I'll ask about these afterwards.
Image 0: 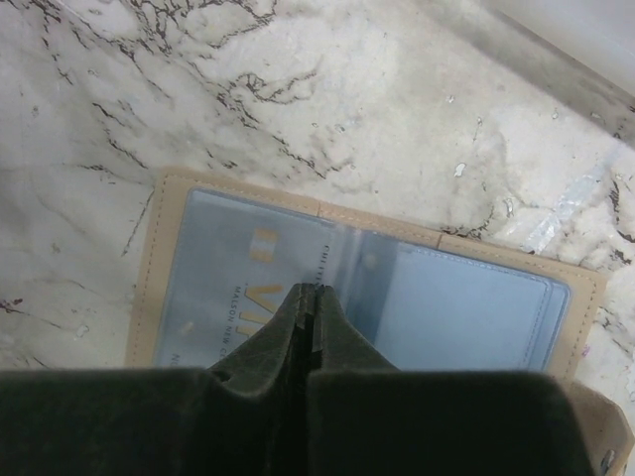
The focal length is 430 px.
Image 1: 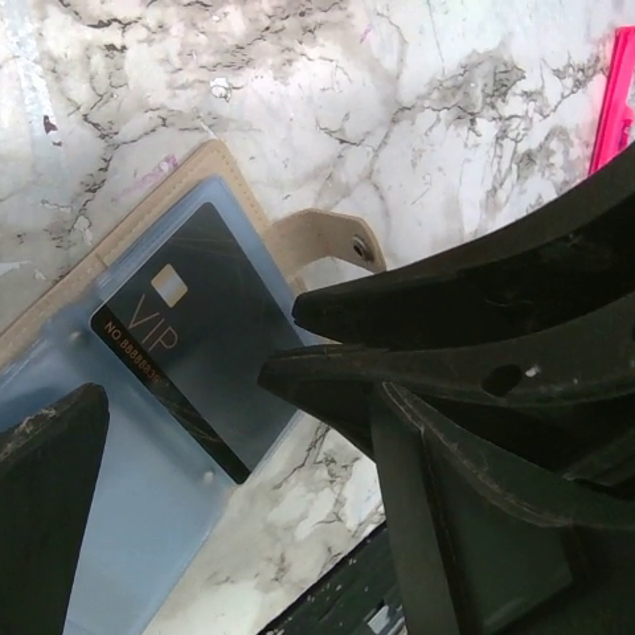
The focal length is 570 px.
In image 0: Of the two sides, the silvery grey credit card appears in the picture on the right.
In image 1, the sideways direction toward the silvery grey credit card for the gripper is left.
